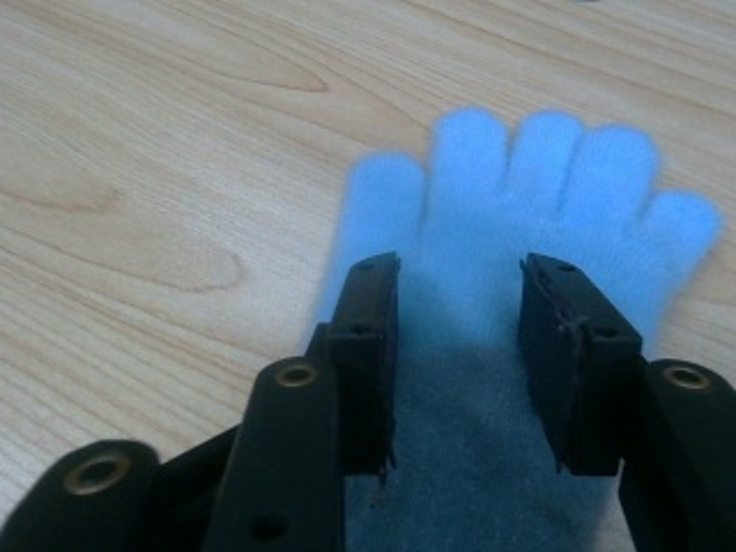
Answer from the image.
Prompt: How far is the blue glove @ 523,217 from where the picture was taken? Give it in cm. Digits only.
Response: 10.6

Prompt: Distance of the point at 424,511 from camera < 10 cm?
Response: yes

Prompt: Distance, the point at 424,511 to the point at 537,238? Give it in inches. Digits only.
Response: 2.3

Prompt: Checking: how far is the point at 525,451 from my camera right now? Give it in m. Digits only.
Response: 0.082

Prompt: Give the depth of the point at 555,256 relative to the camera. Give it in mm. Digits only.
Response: 100

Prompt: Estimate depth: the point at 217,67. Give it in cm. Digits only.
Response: 15.6

